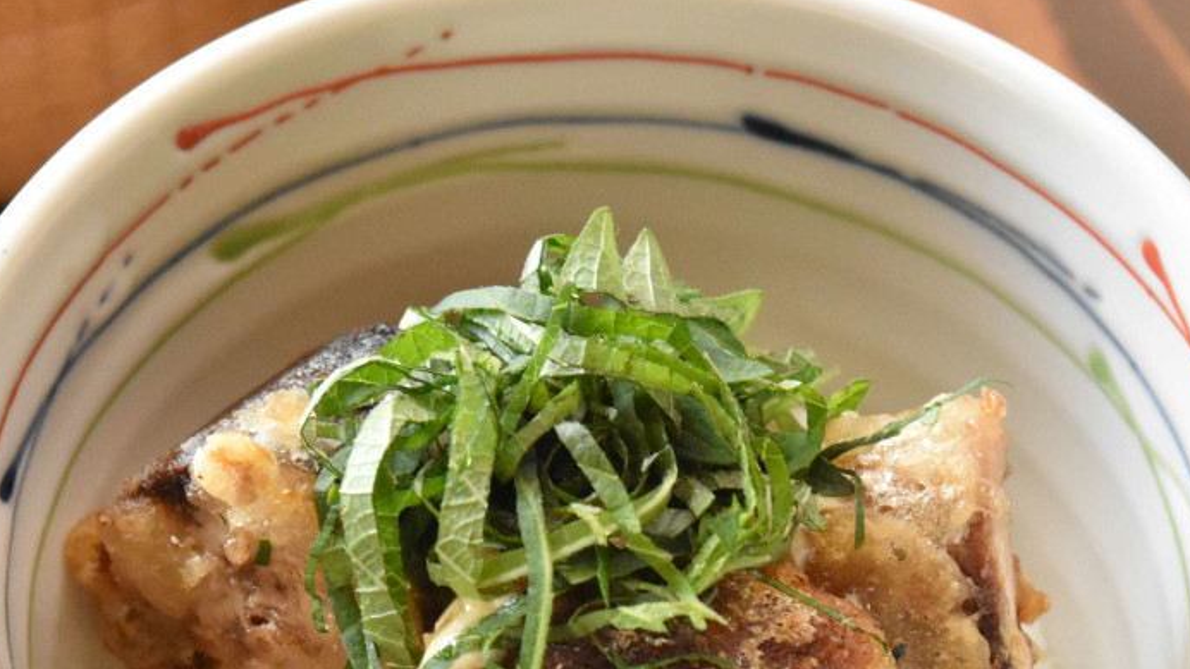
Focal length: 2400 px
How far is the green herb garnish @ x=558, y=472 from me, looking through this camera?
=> Around 23.4 cm.
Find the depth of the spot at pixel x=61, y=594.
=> Around 25.2 cm.
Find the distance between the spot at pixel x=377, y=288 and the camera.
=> Around 28.1 cm.
